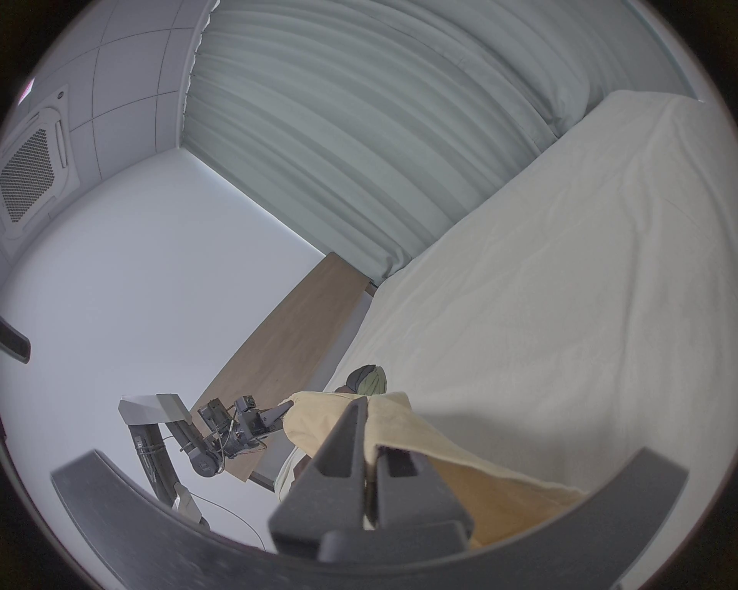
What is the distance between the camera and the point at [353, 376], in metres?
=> About 0.695 m.
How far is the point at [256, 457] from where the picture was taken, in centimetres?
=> Estimated at 68.6 cm.
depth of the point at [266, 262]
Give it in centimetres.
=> Depth: 128.8 cm.
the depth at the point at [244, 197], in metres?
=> 1.429 m.
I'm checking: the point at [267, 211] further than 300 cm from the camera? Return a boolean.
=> false
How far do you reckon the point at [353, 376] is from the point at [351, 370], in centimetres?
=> I get 16.4 cm.
